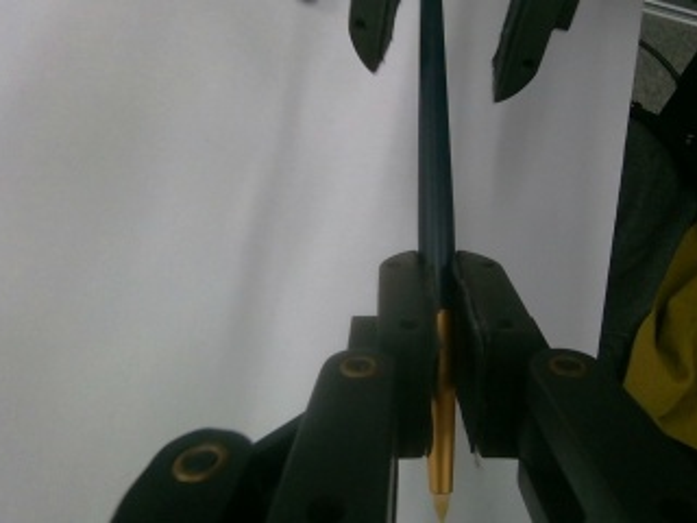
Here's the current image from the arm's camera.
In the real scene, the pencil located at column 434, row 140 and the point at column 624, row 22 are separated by 0.210 m, point to point.
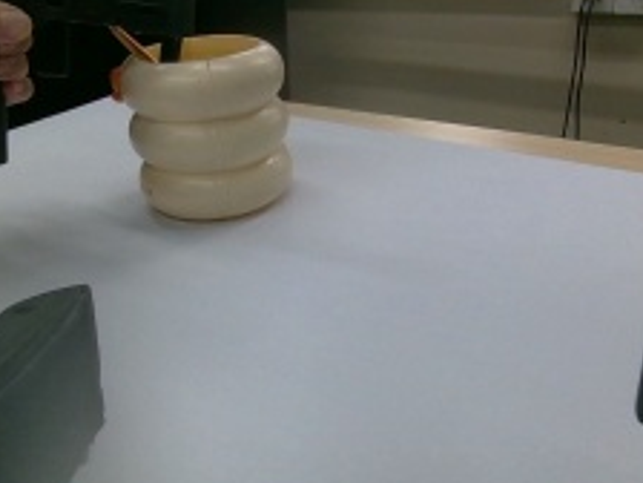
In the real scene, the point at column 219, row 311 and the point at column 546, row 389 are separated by 0.155 m, point to point.
